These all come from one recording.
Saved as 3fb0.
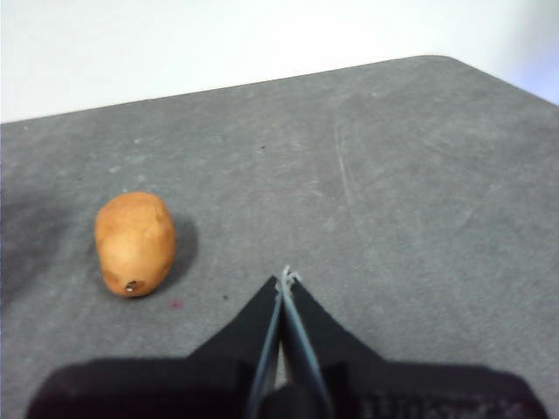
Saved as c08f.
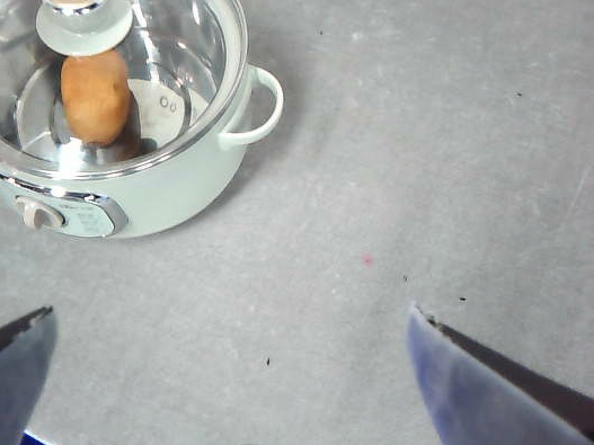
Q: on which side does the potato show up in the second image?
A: left
